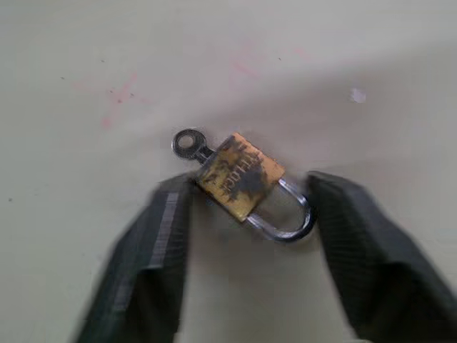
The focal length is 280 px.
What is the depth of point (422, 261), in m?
0.061
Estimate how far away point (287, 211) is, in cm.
9.6
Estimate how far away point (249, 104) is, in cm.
11.3
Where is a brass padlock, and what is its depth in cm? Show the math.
Pixel: (237, 174)
Opposite edges: (185, 129), (307, 234)
Apparent size = √((307 - 185)² + (234 - 129)²) = 161 px
Real size ≈ 5.8 cm
Distance from the camera = focal length × real size / apparent size = 280 × 5.8 / 161 = 10.1 cm
